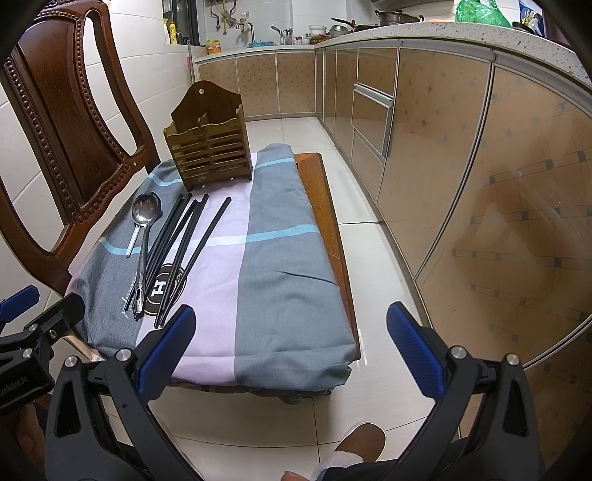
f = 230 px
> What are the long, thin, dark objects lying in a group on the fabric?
They appear to be chopsticks.
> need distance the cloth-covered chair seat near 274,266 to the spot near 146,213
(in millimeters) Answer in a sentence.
The distance is about 279 mm.
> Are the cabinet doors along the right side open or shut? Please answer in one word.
Shut
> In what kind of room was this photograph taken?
The photograph was taken in a kitchen.
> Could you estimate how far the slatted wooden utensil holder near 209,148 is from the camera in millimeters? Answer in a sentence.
The camera is 364 mm from the slatted wooden utensil holder near 209,148.
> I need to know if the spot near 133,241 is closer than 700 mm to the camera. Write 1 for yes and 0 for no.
1
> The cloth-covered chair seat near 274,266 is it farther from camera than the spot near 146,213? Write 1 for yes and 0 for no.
0
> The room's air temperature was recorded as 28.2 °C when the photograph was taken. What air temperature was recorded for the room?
28.2 °C
